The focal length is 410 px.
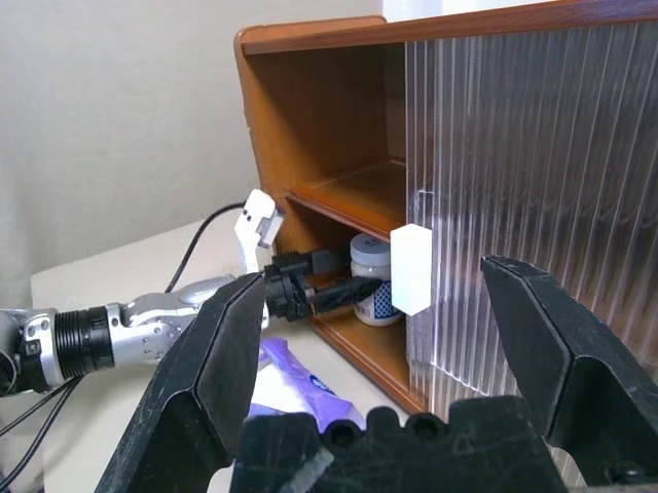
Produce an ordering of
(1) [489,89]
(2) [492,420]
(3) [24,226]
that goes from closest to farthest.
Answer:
1. (2) [492,420]
2. (1) [489,89]
3. (3) [24,226]

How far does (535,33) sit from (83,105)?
814 mm

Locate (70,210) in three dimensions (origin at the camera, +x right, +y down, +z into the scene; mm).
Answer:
(-503, -72, 797)

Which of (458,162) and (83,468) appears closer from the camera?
(458,162)

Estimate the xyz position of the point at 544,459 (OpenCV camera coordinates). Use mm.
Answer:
(31, 30, 55)

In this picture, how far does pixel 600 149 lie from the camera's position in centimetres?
16.7

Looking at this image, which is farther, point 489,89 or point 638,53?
point 489,89

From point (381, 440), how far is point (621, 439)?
0.038 metres

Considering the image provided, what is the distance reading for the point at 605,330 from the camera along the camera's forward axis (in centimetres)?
7.2

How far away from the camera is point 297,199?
38.6 centimetres

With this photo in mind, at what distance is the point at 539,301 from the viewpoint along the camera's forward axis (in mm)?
81

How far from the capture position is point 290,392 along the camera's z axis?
0.336 metres

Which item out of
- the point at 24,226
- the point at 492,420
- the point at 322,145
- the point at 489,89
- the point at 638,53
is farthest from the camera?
the point at 24,226

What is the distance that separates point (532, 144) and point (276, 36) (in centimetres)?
24.7

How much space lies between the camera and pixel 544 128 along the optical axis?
0.184 metres

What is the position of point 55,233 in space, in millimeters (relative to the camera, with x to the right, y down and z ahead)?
(-534, -24, 796)

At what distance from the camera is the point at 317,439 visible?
62 mm

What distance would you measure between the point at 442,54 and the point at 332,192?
0.613 ft

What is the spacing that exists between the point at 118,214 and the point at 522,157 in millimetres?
840

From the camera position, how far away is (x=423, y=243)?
0.834 feet

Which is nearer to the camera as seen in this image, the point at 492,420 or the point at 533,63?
the point at 492,420

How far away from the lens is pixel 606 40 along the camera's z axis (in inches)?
6.05

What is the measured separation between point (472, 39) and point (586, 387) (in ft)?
0.591
